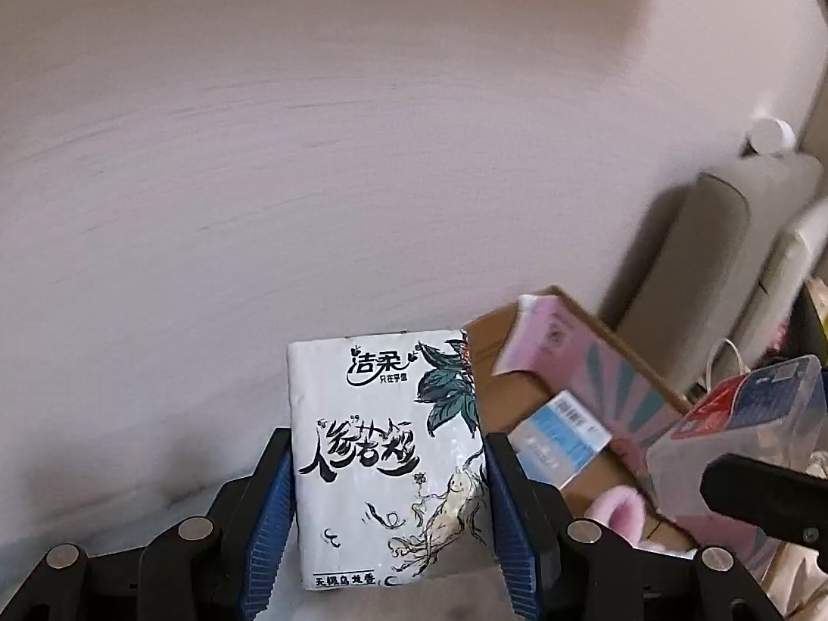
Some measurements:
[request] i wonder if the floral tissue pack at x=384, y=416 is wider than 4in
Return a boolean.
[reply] false
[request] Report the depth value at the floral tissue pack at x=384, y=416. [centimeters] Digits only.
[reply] 11.0
